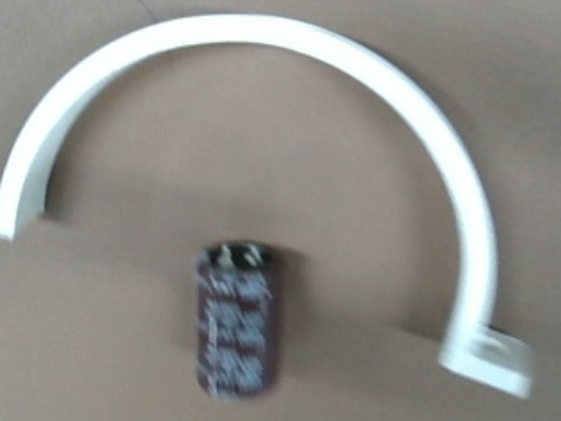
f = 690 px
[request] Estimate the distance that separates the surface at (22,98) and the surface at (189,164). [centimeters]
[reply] 6.3 cm
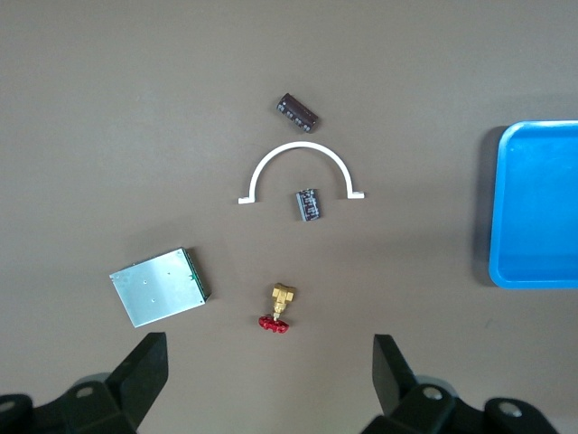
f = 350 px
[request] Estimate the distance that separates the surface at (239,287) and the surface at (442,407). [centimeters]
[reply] 52.4 cm
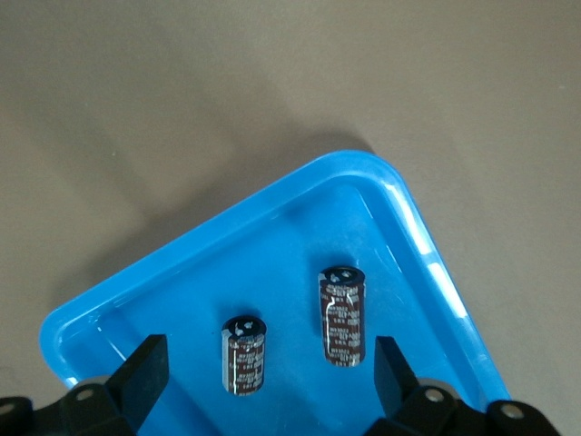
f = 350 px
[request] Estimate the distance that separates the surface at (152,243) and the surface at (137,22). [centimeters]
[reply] 13.6 cm
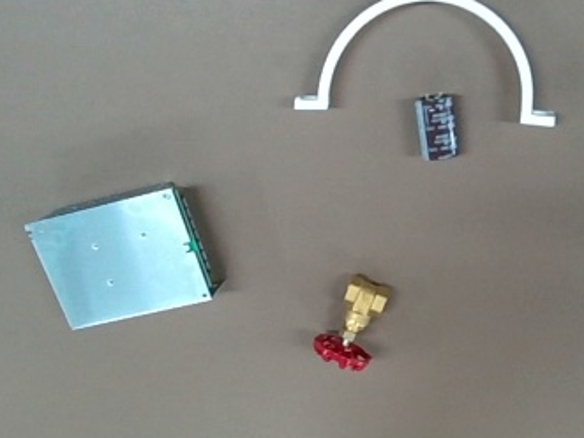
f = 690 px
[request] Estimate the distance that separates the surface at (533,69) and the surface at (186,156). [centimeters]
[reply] 28.8 cm
